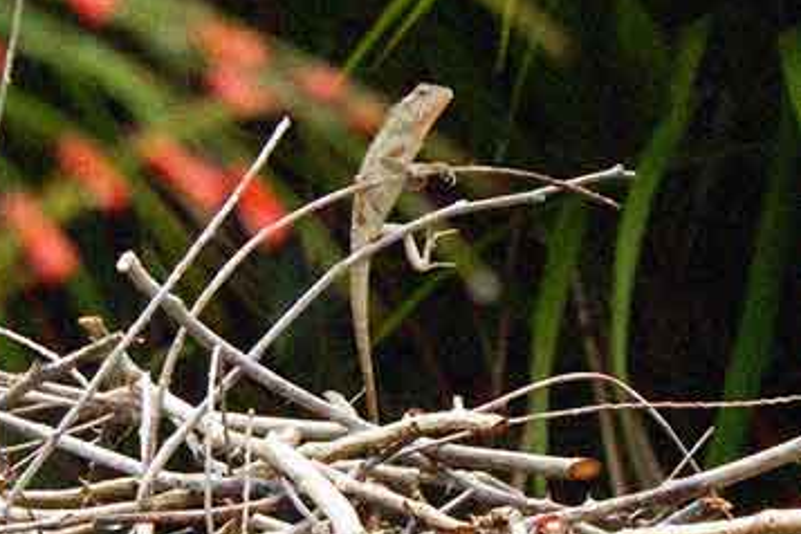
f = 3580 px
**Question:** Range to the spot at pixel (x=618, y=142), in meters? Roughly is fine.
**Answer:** 1.6 meters

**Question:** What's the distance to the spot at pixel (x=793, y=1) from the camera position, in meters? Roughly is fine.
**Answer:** 1.6 meters

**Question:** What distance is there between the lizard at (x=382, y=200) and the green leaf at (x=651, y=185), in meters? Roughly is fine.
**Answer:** 0.4 meters

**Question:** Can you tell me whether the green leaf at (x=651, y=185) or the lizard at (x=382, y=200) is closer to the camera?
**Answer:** the lizard

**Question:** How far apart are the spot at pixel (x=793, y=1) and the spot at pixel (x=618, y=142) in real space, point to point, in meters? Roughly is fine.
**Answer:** 0.1 meters

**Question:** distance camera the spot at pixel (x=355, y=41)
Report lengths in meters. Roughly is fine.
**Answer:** 1.7 meters

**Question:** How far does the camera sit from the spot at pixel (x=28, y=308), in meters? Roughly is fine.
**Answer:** 1.7 meters

